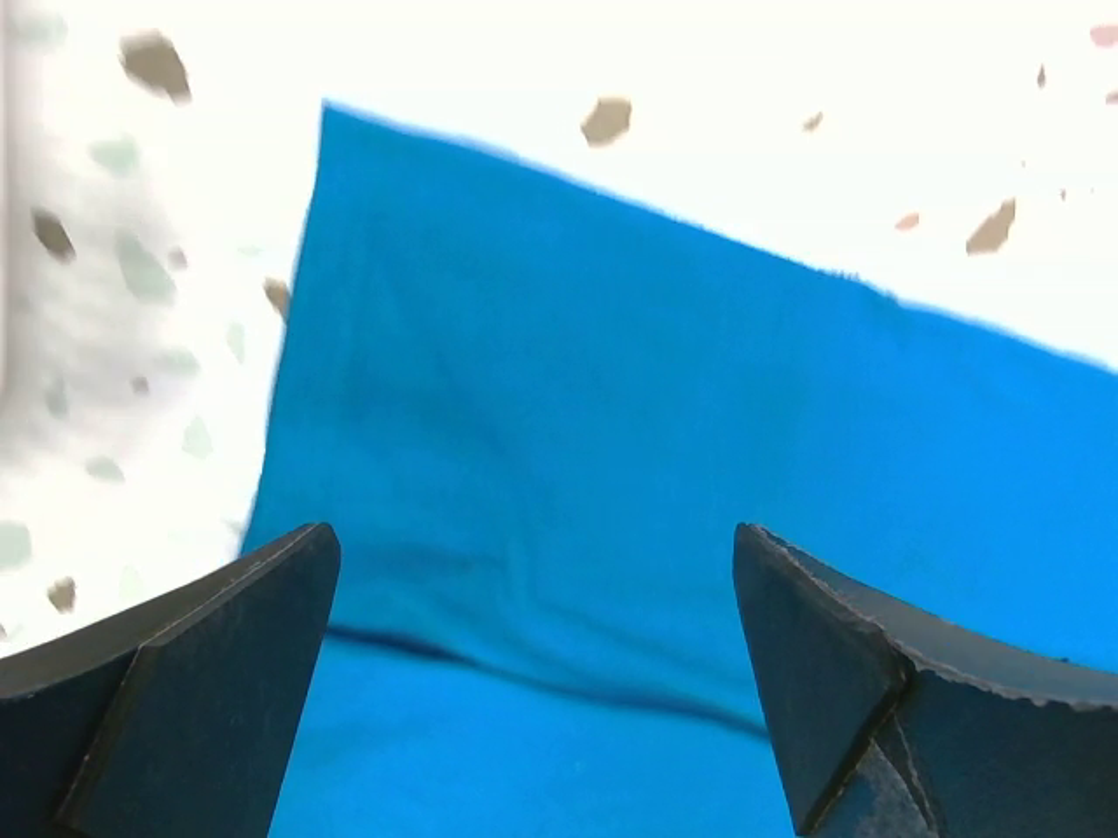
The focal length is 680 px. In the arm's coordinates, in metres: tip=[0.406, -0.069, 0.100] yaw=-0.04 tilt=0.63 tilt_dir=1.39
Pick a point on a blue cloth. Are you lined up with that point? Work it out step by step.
Blue cloth: pixel (545, 384)
Going straight down, the gripper lands at: (517, 440)
Error right in the picture ≈ 0.010 m
Error up in the picture ≈ 0.019 m
Picture right, in the arm's axes = (cos(yaw), sin(yaw)) = (cos(-0.04), sin(-0.04)) = (0.999, -0.040)
Picture up, in the arm's axes = (-sin(yaw), cos(yaw)) = (0.040, 0.999)
Move = error right × picture right + error up × picture up = 0.010 × (0.999, -0.040) + 0.019 × (0.040, 0.999) = (0.011, 0.019) m
Goal = tip + move = (0.406, -0.069) + (0.011, 0.019) = (0.417, -0.050) m
Length of the move = √(0.011² + 0.019²) = 0.022 m
Lined up (within 0.02 m)? 0.022 ≥ 0.02, so no
